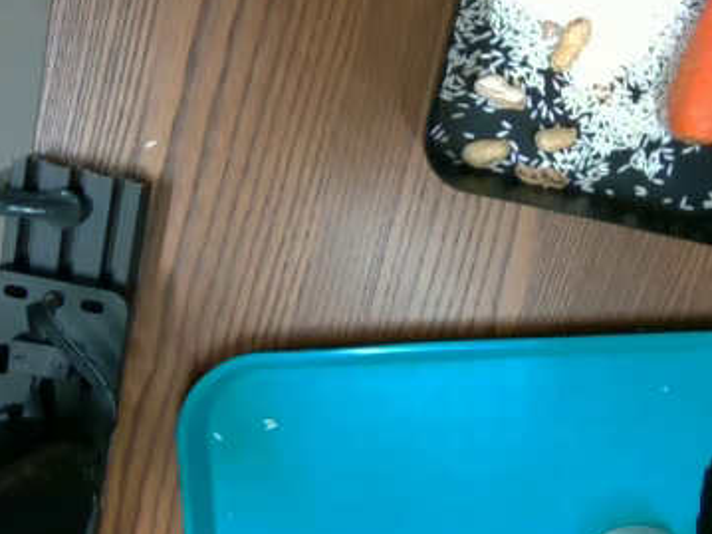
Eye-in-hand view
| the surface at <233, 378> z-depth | 14.0 inches |
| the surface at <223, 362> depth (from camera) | 14.0 inches |
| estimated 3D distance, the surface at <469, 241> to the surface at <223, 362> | 5.8 inches |
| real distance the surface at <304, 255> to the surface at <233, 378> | 3.1 inches |
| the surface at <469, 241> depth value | 13.5 inches |
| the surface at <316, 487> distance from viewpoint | 14.8 inches |
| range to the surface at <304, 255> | 13.5 inches |
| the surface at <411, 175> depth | 13.1 inches |
